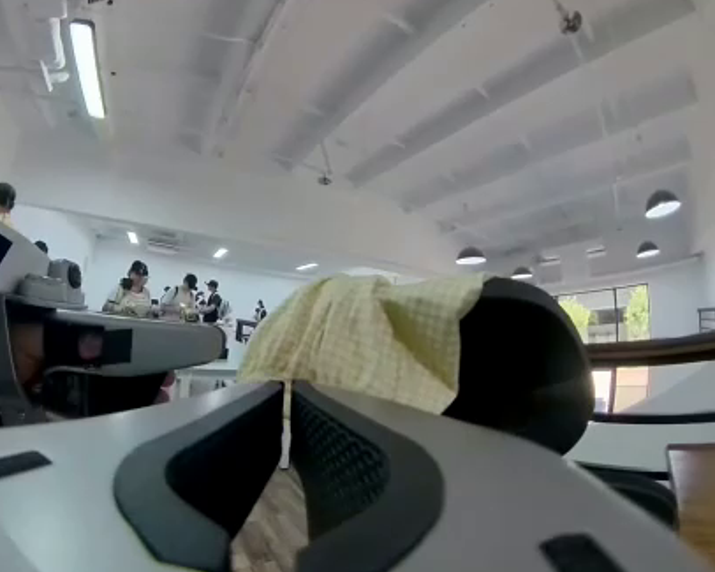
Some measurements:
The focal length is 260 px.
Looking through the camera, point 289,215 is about 427 cm away.
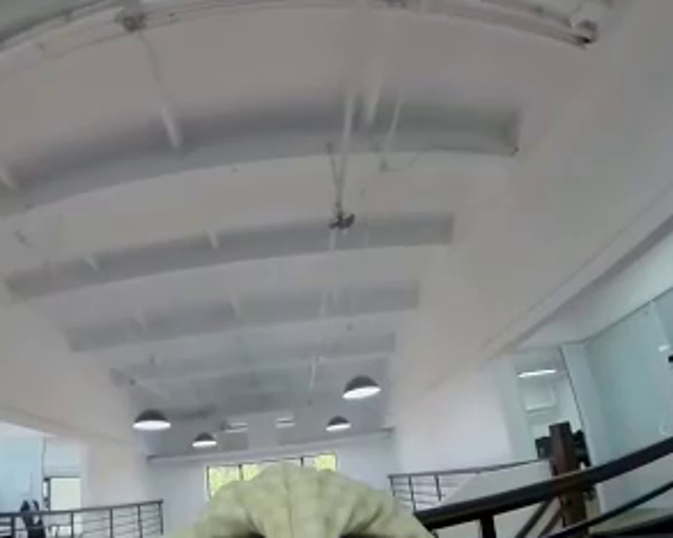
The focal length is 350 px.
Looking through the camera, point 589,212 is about 246 cm away.
